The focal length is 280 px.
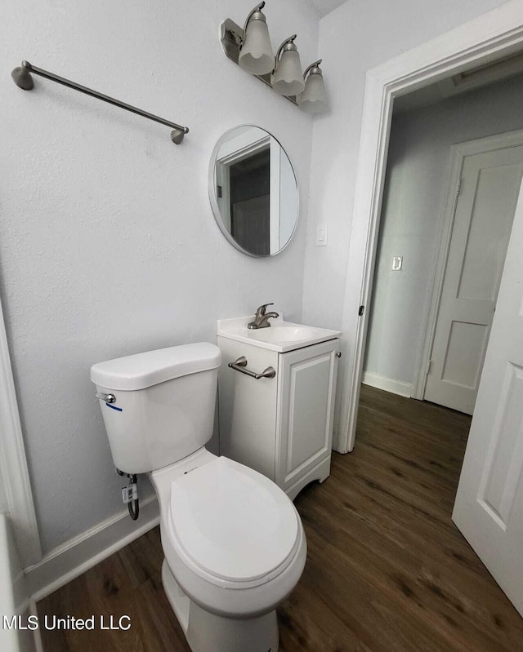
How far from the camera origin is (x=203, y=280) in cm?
119

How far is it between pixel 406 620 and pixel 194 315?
4.13 feet

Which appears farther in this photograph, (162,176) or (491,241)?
(491,241)

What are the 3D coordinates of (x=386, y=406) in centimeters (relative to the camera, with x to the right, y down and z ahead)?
(101, 65, 223)

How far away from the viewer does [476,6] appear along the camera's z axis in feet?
3.33

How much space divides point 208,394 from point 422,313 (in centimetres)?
198

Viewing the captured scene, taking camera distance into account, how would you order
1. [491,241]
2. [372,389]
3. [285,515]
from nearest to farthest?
[285,515], [491,241], [372,389]

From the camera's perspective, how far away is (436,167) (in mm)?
2076

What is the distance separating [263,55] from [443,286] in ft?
6.25

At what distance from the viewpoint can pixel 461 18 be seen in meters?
1.05

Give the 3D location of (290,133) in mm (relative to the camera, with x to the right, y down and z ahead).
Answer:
(149, -993, 1423)

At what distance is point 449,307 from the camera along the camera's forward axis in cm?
211

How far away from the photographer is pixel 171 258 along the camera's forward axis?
1.07m

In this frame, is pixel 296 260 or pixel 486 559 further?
pixel 296 260

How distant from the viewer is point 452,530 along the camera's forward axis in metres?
1.17

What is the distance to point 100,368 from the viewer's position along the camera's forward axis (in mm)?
820

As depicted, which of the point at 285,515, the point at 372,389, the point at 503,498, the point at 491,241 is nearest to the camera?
the point at 285,515

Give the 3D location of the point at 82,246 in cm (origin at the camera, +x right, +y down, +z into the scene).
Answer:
(-56, -25, 87)

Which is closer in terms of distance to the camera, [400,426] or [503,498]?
[503,498]

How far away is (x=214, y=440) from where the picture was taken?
4.47 ft

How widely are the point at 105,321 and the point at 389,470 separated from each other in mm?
1586

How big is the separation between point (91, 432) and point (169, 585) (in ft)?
1.84

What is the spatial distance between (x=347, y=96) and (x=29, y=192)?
1447 mm
